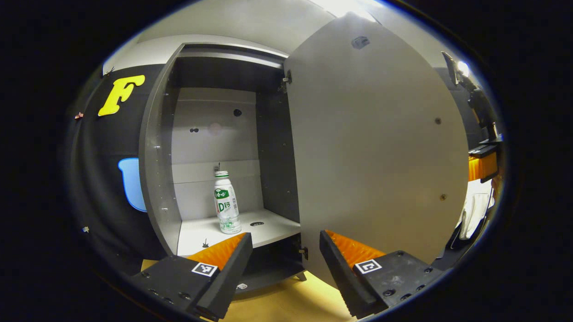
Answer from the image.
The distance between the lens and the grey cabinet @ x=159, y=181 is 24.5 cm.
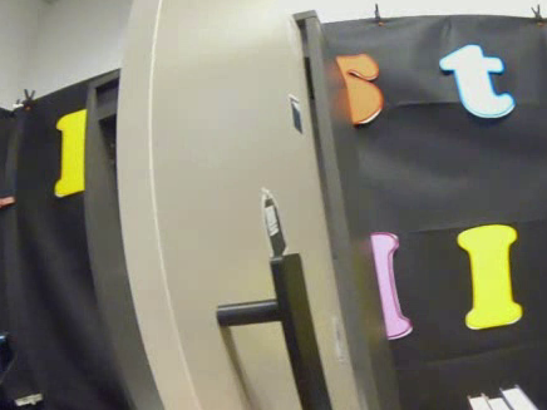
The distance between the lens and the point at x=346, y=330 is 42.9 cm.
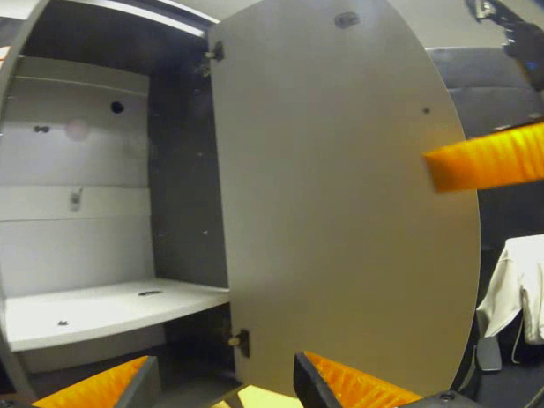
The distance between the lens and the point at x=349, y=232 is 33.8 cm.
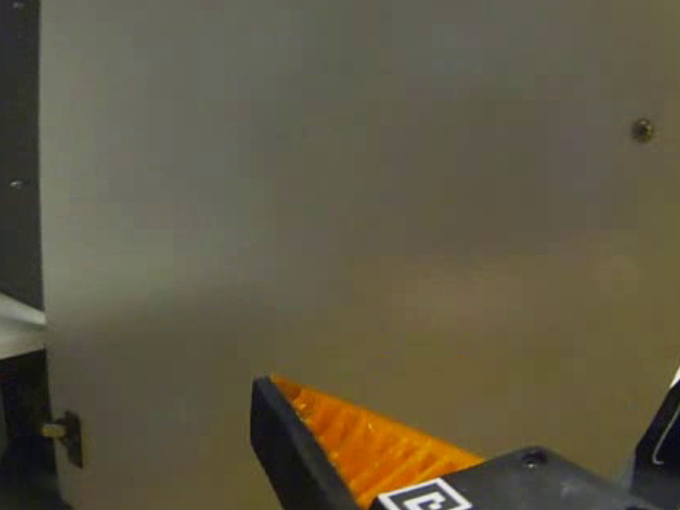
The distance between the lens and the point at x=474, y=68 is 18.4 cm.
